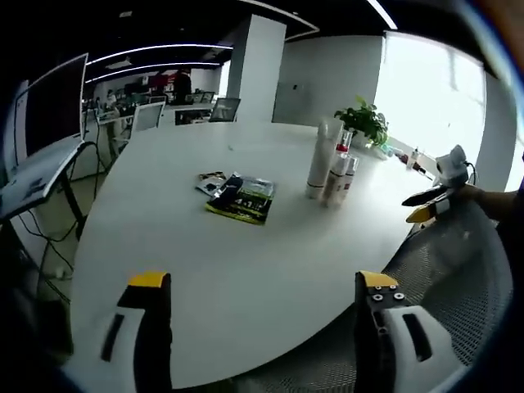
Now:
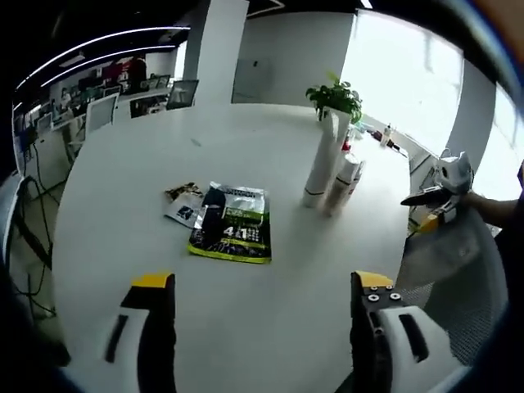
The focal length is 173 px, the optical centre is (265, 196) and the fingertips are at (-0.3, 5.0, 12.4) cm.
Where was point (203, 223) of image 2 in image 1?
[221, 194]
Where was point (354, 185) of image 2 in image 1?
[350, 180]
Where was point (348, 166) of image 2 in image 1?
[340, 161]
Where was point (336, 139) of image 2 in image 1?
[329, 140]
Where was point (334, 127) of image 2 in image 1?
[326, 129]
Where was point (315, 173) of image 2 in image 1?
[314, 168]
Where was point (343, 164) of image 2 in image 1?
[336, 160]
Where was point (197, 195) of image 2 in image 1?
[222, 179]
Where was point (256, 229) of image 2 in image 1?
[260, 204]
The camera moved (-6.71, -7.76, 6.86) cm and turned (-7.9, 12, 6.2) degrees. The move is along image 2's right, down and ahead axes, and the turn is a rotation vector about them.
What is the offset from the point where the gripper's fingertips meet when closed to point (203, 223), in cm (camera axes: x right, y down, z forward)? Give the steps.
Same point in image 1: (221, 194)
Lens distortion: small
Without the rotation = (221, 194) rotated by (7.9, -12, -6.2) degrees = (178, 176)
Disparity in y = 176 − 223 = -47 px
Pixels from centre = 176 − 196 = -20 px
Depth = (focal length × move down − pixels from centre × move ahead) / disparity = (173 × (-7.76) − (-20) × 6.86) / (-47) = (-1342.48 − (-137.2)) / (-47) = -1205.28 / (-47) = 25.6 cm
Right of the camera ≈ -9.6 cm
Down from the camera ≈ 4.2 cm
From the fingertips = (right, down, depth) − fingertips = (-9.6, 4.2, 25.6) − (-0.3, 5.0, 12.4) = (-9.3, -0.8, 13.2) cm
Between the fingers? no
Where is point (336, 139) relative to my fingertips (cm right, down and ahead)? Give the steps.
Same point in image 1: (329, 140)
Lens distortion: small
Without the rotation = (329, 140) rotated by (7.9, -12, -6.2) degrees = (285, 111)
Disparity in x = 285 − 336 = -51 px
Pixels from centre = 285 − 265 = 20 px
Depth = (focal length × move right − pixels from centre × move ahead) / disparity = (173 × (-6.71) − 20 × 6.86) / (-51) = (-1160.83 − 137.2) / (-51) = -1298.03 / (-51) = 25.5 cm
Right of the camera ≈ 11.8 cm
Down from the camera ≈ -9.3 cm
From the fingertips = (right, down, depth) − fingertips = (11.8, -9.3, 25.5) − (-0.3, 5.0, 12.4) = (12.1, -14.3, 13.1) cm
Between the fingers? no
